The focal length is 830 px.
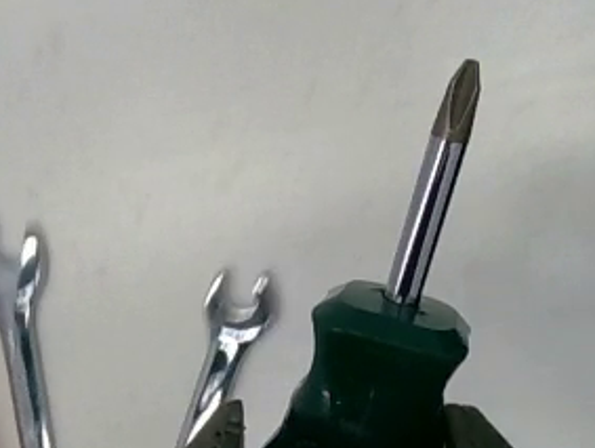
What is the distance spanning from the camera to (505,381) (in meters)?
0.262

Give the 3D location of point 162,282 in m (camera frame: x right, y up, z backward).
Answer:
(-0.047, -0.021, -0.296)

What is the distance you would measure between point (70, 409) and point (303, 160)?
13.0 centimetres

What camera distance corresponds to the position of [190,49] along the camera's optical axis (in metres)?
0.288

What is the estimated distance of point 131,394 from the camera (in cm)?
30.4

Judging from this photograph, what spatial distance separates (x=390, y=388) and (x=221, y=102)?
0.594ft

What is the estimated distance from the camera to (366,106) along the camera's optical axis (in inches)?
10.65

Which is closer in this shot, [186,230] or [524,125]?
[524,125]

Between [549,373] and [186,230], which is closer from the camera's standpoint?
[549,373]

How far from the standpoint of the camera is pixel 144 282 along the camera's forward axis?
29.9 cm

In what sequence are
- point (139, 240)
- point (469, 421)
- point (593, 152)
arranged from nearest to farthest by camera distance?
point (469, 421) < point (593, 152) < point (139, 240)

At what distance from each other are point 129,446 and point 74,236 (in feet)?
0.262

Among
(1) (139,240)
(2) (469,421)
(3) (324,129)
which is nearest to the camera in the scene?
(2) (469,421)

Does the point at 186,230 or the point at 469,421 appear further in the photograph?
the point at 186,230

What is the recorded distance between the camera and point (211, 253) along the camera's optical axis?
0.290 metres

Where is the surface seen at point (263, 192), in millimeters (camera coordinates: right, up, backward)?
(-11, 10, -283)

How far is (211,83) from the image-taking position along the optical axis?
0.286 m

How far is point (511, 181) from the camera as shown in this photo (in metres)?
0.258

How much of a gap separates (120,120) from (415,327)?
0.198 meters

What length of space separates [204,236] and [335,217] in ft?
0.155

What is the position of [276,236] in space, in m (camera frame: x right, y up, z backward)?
(-0.007, -0.005, -0.283)

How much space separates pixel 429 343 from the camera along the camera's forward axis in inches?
4.79

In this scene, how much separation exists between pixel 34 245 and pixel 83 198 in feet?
0.086
